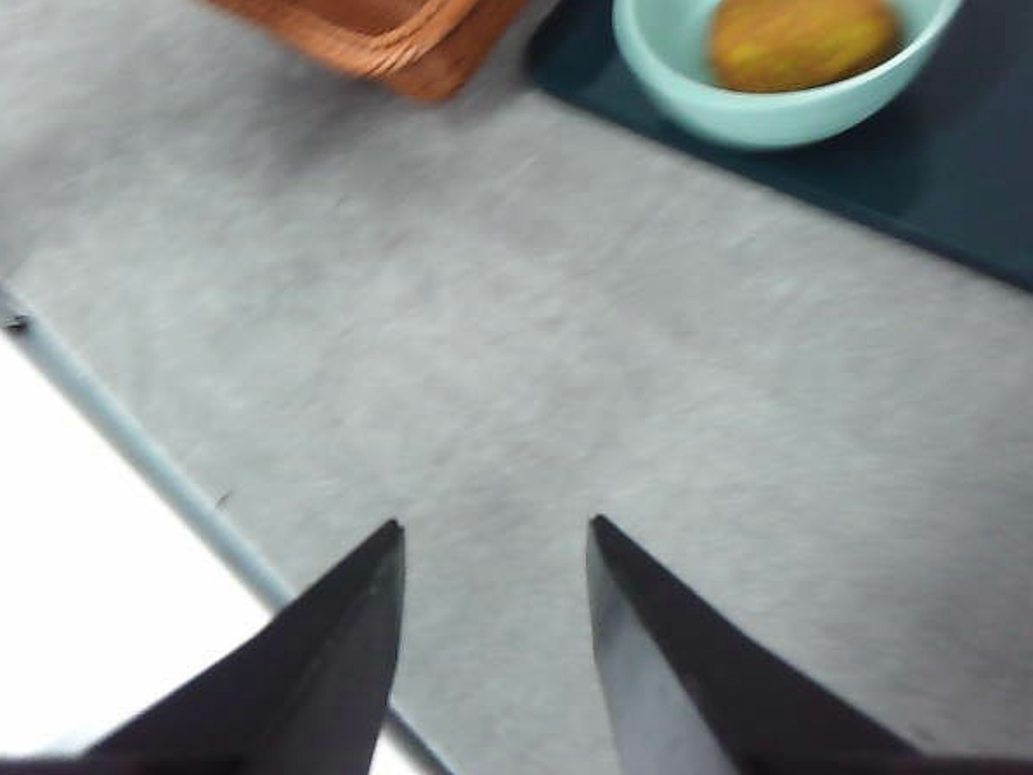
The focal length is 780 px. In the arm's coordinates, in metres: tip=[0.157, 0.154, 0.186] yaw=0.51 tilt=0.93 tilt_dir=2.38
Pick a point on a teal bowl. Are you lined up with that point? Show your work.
Teal bowl: pixel (671, 4)
Going straight down, the gripper lands at: (670, 673)
Gap right in the image ≈ 0.034 m
Gap up in the image ≈ 0.256 m
Image right, in the arm's axes = (cos(yaw), sin(yaw)) = (cos(0.51), sin(0.51)) = (0.873, 0.488)
Image up, in the arm's axes = (-sin(yaw), cos(yaw)) = (-0.488, 0.873)
Move = gap right * image right + gap up * image up = 0.034 * (0.873, 0.488) + 0.256 * (-0.488, 0.873) = (-0.095, 0.240) m
New position = tip + move = (0.157, 0.154) + (-0.095, 0.240) = (0.062, 0.394) m
Distance to move = sqrt((-0.095)^2 + 0.240^2) = 0.258 m
Lined up (within 0.02 m)? 0.258 >= 0.02, so no
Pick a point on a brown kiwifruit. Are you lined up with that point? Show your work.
Brown kiwifruit: pixel (801, 26)
Going straight down, the gripper lands at: (670, 673)
Gap right in the image ≈ 0.079 m
Gap up in the image ≈ 0.215 m
Image right, in the arm's axes = (cos(yaw), sin(yaw)) = (cos(0.51), sin(0.51)) = (0.873, 0.488)
Image up, in the arm's axes = (-sin(yaw), cos(yaw)) = (-0.488, 0.873)
Move = gap right * image right + gap up * image up = 0.079 * (0.873, 0.488) + 0.215 * (-0.488, 0.873) = (-0.036, 0.226) m
New position = tip + move = (0.157, 0.154) + (-0.036, 0.226) = (0.121, 0.380) m
Distance to move = sqrt((-0.036)^2 + 0.226^2) = 0.229 m
Lined up (within 0.02 m)? 0.229 >= 0.02, so no
